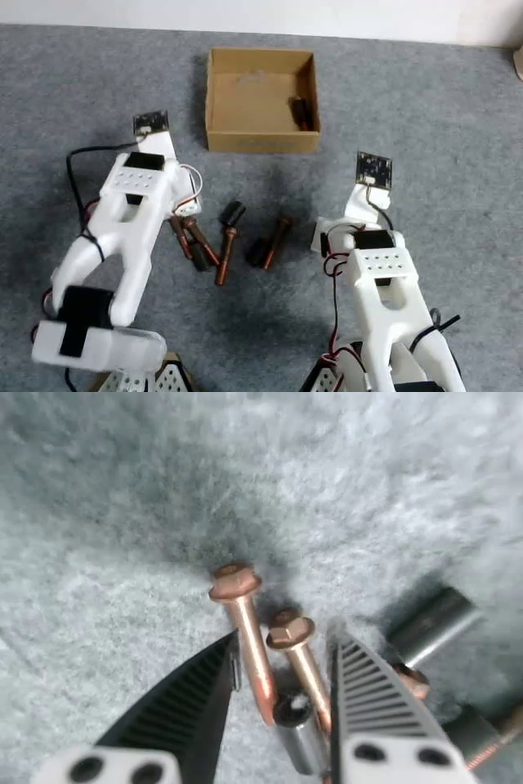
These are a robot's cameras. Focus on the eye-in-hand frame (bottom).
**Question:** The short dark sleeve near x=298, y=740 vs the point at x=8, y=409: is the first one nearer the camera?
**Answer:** no

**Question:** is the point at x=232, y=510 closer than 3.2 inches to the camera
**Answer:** no

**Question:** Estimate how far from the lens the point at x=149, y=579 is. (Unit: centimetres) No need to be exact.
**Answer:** about 14 centimetres

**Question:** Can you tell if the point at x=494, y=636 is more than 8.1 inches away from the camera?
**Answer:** no

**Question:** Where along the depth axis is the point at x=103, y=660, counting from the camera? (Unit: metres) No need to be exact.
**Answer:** about 0.15 metres

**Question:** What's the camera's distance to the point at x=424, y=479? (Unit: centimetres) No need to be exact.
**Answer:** about 13 centimetres

